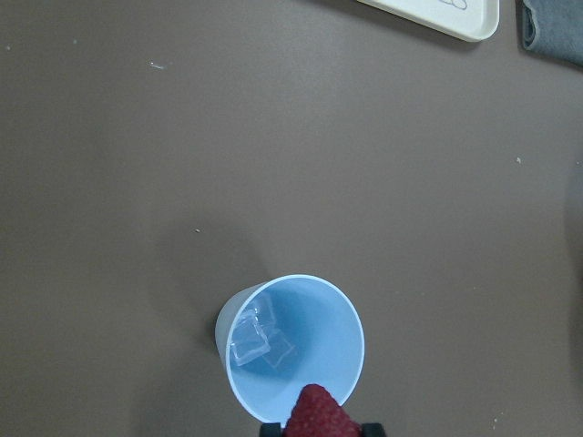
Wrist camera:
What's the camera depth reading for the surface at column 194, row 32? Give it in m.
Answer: Approximately 0.303 m
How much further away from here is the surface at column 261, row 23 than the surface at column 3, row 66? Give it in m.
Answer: Approximately 0.067 m
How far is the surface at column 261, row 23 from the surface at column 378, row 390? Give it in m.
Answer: Approximately 0.295 m
